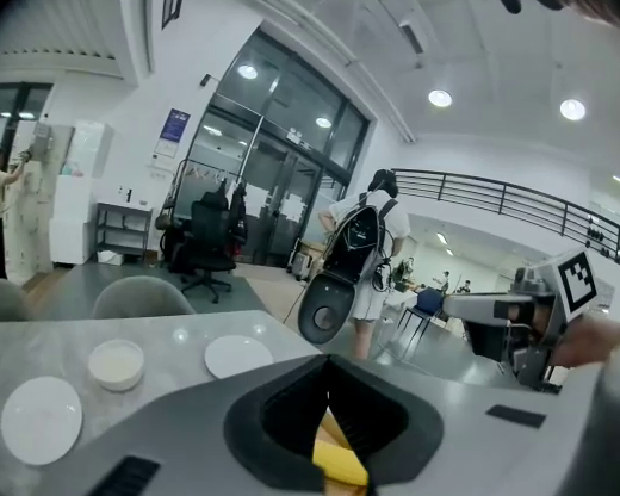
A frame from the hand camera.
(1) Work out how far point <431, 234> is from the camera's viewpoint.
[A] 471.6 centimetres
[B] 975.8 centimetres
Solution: A
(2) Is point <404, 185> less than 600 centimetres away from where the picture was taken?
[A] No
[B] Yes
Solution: B
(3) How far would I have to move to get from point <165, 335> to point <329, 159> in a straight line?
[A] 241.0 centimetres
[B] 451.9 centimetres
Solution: B
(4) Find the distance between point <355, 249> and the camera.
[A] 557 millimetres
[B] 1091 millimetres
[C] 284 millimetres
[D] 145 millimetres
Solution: B
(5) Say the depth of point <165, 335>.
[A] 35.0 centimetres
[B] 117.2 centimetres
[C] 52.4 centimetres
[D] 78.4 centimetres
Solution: A
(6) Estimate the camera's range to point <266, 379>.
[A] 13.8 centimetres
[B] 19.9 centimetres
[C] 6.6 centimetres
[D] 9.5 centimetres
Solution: C
